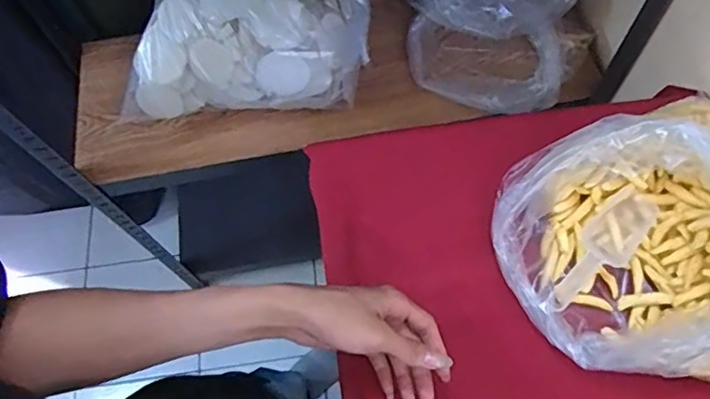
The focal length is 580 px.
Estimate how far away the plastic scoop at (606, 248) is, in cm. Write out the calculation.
Endpoints: (638, 193), (563, 309)
Actual size ≈ 14.6 cm
Size in pixels = √((638 − 563)² + (309 − 193)²) = 138 px
Distance from the camera = focal length × actual size / size in pixels = 580 × 14.6 / 138 = 61.4 cm
